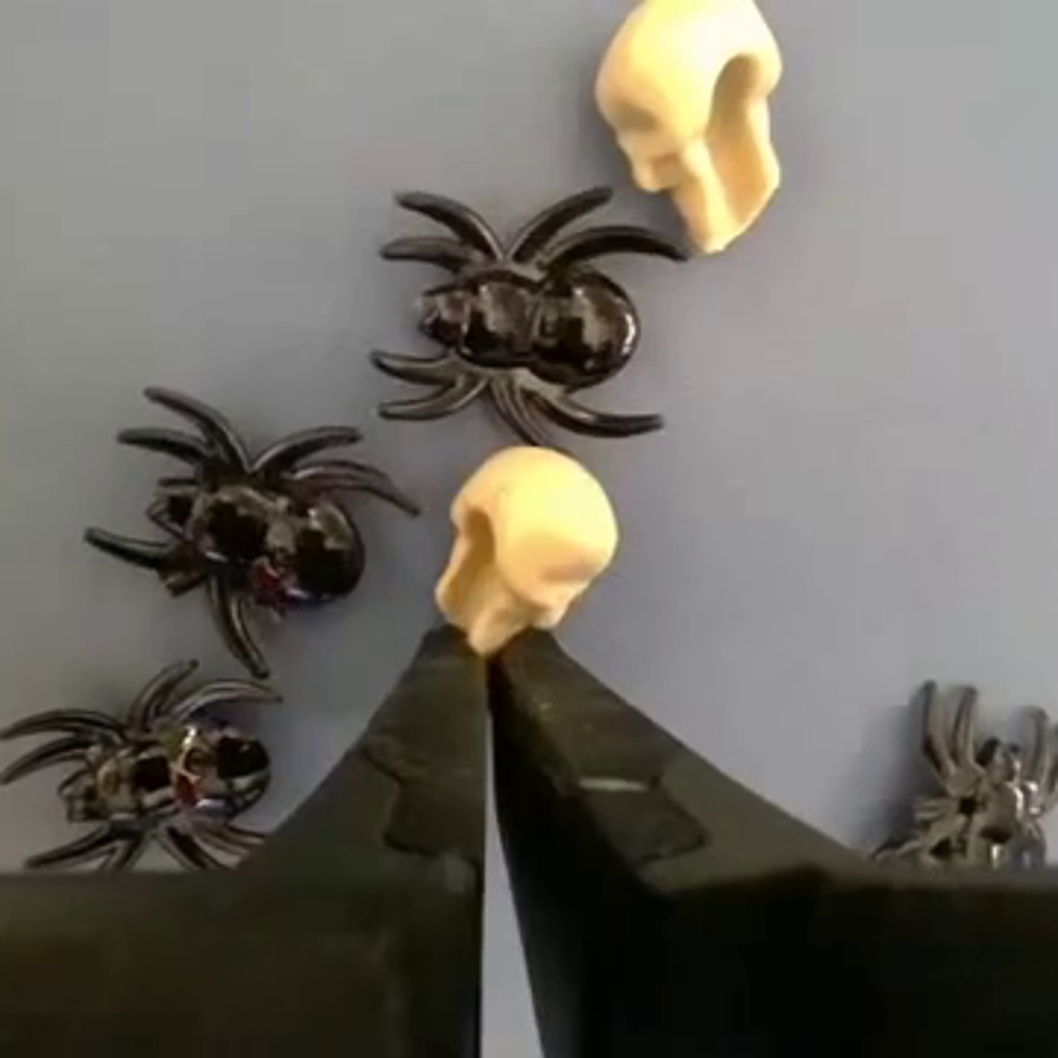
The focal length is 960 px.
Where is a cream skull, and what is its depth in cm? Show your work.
Position in the image: (483, 624)
Edges: (443, 620), (589, 474)
Apparent span = sqrt((589 - 443)^2 + (620 - 474)^2) = 206 px
True span ≈ 2.3 cm
Depth = focal length * true span / apparent span = 960 * 2.3 / 206 = 10.7 cm
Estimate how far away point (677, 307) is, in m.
0.108
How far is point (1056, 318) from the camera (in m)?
0.114
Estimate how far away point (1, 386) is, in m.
0.101
